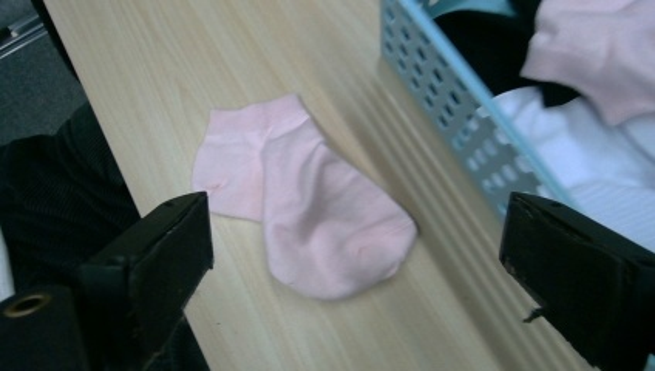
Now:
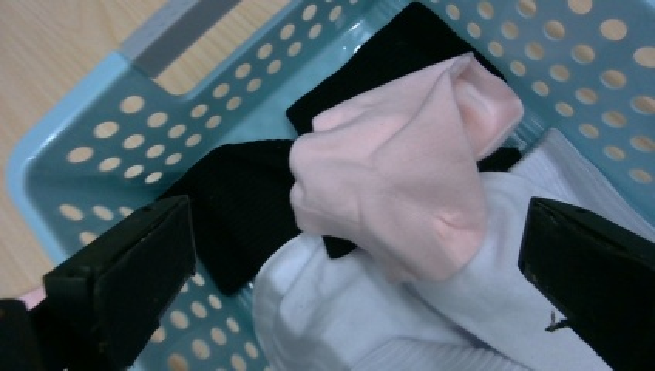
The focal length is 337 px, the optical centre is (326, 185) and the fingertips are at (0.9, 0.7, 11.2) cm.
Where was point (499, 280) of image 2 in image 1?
out of view
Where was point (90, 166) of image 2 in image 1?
out of view
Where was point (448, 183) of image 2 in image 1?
out of view
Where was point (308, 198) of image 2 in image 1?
[557, 38]
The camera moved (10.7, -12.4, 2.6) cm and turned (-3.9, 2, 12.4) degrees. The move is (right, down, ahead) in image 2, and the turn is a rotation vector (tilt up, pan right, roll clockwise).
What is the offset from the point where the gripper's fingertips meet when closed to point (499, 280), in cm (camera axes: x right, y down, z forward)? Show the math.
In image 1: out of view, so can't triangulate
Depth ≈ 14.6 cm
Right of the camera = (x - centre x) * depth / focal length = (499 - 326) * 14.6 / 337 = 7.5 cm
Down from the camera = (y - centre y) * depth / focal length = (280 - 185) * 14.6 / 337 = 4.1 cm
From the fingertips = (right, down, depth) - fingertips = (7.5, 4.1, 14.6) - (0.9, 0.7, 11.2) = (6.6, 3.4, 3.4) cm
Would closing now pinch that exact spot? no
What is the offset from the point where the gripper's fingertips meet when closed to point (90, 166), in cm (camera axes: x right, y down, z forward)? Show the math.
In image 1: out of view, so can't triangulate
Depth ≈ 14.6 cm
Right of the camera ≈ -10.4 cm
Down from the camera ≈ -0.8 cm
From the fingertips = (right, down, depth) - fingertips = (-10.4, -0.8, 14.6) - (0.9, 0.7, 11.2) = (-11.3, -1.5, 3.4) cm
Would closing now pinch that exact spot? no
